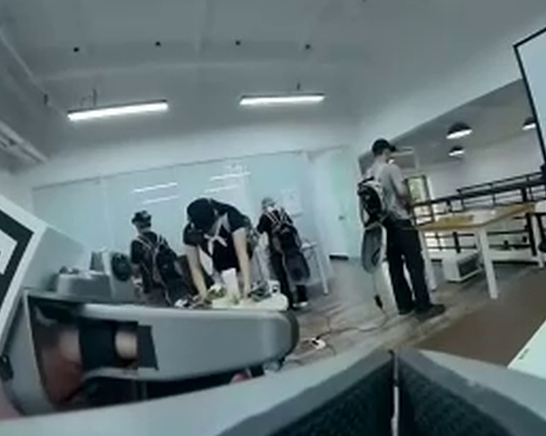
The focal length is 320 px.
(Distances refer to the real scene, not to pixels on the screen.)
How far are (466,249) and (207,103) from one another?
4492mm

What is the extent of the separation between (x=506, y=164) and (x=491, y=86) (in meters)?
1.530

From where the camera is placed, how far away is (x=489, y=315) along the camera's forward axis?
0.734 metres

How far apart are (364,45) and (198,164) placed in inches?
125.14

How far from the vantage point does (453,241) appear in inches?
155.31

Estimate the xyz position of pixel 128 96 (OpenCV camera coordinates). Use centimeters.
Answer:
(-227.6, -175.8, 488.1)

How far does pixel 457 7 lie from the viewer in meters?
2.949

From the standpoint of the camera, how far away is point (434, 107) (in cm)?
380.1

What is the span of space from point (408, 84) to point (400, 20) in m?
0.948

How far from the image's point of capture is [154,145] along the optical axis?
505.9 centimetres

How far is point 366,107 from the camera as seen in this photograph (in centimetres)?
527.6

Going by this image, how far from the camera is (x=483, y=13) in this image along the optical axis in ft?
8.744

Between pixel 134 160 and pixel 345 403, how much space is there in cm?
541.0

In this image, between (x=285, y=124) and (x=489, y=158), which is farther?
(x=285, y=124)

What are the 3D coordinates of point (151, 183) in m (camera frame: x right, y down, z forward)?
(-1.834, -0.485, 5.043)

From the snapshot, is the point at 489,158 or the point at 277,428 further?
the point at 489,158

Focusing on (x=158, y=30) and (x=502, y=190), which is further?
(x=158, y=30)

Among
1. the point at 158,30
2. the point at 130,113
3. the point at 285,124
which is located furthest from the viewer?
the point at 285,124

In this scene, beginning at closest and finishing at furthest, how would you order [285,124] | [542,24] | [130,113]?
[542,24], [130,113], [285,124]

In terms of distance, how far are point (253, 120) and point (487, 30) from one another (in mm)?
3785

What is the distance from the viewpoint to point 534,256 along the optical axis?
275.8 centimetres

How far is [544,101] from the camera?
935 millimetres

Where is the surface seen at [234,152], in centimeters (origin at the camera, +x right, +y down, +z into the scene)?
(-63.2, -104.0, 529.0)
